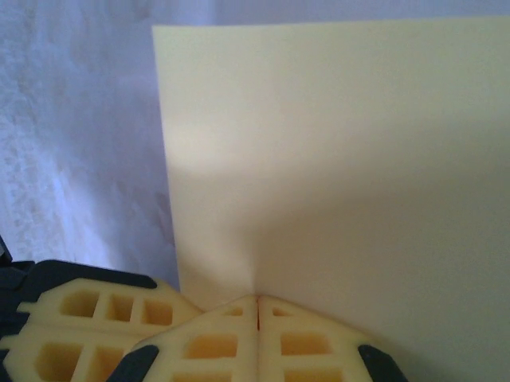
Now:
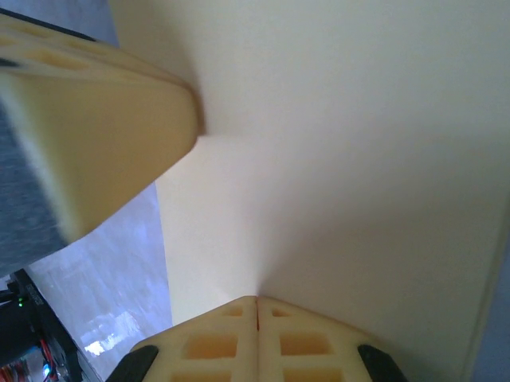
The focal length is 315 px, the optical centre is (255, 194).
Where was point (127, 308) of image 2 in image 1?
out of view
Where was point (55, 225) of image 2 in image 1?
out of view
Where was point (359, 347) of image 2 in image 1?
on the gripper
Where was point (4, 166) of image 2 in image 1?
out of view
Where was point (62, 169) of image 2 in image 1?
out of view
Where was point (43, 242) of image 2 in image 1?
moved
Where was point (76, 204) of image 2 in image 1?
out of view
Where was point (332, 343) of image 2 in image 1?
on the gripper
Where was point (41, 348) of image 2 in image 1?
out of view
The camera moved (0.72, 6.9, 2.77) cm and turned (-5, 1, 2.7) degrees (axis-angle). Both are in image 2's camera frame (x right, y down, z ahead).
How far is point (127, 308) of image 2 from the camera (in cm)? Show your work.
Same point in image 1: out of view, so can't triangulate
Estimated depth ≈ 17.0 cm
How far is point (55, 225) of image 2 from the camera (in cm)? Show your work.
Same point in image 1: out of view, so can't triangulate
Estimated depth ≈ 6.0 cm
